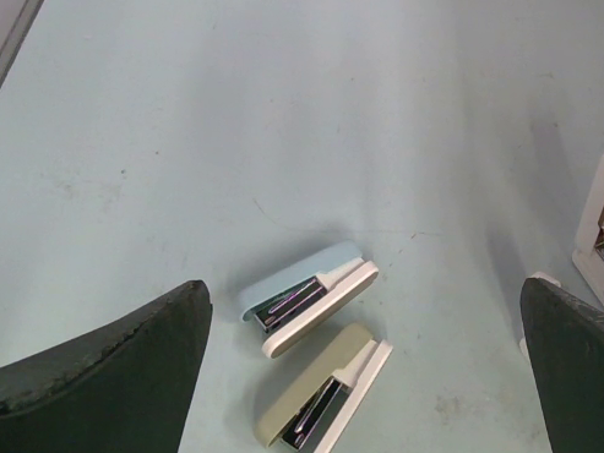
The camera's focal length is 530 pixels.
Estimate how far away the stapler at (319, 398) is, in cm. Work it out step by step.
Real size ≈ 9.1 cm
Opposite edges: (288, 445), (365, 330)
Apparent size = √((365 - 288)² + (445 - 330)²) = 138 px
Distance from the camera = focal length × real size / apparent size = 530 × 9.1 / 138 = 34.9 cm
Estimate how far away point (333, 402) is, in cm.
35.5
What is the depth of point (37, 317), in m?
0.37
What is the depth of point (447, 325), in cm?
41.8
